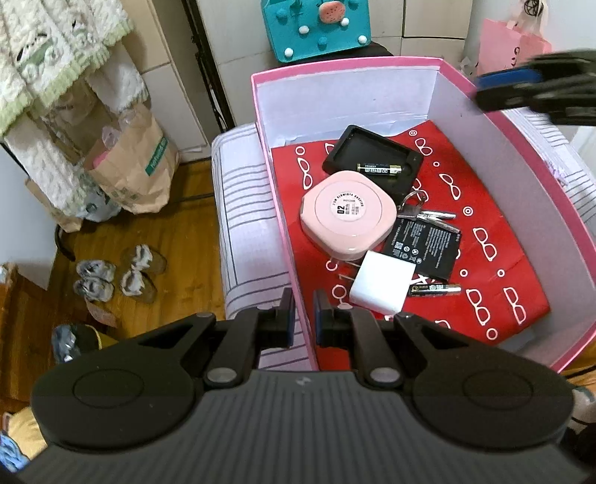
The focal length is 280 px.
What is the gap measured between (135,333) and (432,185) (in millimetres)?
1081

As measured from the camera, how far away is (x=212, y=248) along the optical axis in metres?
1.03

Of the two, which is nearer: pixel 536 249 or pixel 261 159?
pixel 536 249

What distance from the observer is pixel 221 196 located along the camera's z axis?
29.5 cm

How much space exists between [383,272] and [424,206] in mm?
85

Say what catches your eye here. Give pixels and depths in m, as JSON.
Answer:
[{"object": "pink cardboard box", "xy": [350, 67], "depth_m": 0.233}, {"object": "white charger cube", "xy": [381, 285], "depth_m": 0.197}, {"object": "rounded pink plastic case", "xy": [348, 220], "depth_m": 0.224}, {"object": "black-and-gold AA battery", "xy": [379, 169], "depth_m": 0.253}, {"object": "flat black battery pack", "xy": [425, 249], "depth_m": 0.216}]

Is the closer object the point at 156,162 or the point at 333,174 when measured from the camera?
the point at 333,174

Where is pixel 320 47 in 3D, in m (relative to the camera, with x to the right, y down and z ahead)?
(0.057, -0.536, 0.686)

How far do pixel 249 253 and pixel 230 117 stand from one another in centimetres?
94.8

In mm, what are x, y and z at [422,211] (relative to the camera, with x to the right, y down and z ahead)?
(110, -17, 235)

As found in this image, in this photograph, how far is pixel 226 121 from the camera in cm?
106.1

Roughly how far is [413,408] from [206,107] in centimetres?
133.5

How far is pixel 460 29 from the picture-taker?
80.5 centimetres

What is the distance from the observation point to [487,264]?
198mm

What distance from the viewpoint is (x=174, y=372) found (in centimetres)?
5.5

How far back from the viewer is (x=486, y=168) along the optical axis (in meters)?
0.22

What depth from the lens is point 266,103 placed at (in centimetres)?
25.1

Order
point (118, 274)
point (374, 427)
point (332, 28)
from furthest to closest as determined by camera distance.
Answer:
point (118, 274)
point (332, 28)
point (374, 427)
